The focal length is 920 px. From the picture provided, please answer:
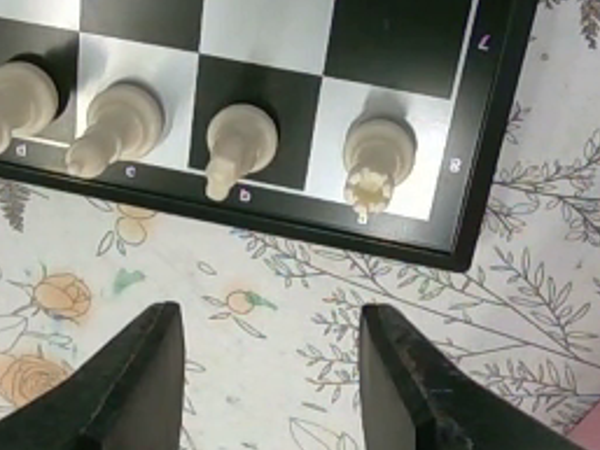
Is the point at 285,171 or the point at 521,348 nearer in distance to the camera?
the point at 285,171

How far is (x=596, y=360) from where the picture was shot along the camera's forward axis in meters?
0.266

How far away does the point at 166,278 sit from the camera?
280mm

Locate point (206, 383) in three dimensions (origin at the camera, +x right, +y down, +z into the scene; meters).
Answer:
(-0.030, 0.051, 0.294)

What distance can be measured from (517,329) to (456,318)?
18mm

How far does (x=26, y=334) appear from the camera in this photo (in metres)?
0.298

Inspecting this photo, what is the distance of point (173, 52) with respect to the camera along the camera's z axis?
230 millimetres

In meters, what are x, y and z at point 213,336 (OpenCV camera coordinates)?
(-0.027, 0.035, 0.286)

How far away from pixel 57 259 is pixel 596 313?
0.161 metres

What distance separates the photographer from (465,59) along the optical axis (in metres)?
0.218

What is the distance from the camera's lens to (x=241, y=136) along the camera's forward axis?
22.5cm

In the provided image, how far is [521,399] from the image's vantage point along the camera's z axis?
0.906 ft

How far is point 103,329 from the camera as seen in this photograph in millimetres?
292

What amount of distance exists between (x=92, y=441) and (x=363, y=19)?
15.2 cm

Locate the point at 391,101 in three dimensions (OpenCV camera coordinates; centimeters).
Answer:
(2.2, -3.0, 22.6)

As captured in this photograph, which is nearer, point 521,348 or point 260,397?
point 521,348

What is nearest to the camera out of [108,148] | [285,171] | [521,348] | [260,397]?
[108,148]

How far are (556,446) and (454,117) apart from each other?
145 mm

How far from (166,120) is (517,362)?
0.406 ft

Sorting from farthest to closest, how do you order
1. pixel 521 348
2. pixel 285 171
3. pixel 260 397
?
pixel 260 397
pixel 521 348
pixel 285 171

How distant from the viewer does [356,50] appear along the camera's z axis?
221 mm

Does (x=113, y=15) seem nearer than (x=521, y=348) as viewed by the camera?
Yes
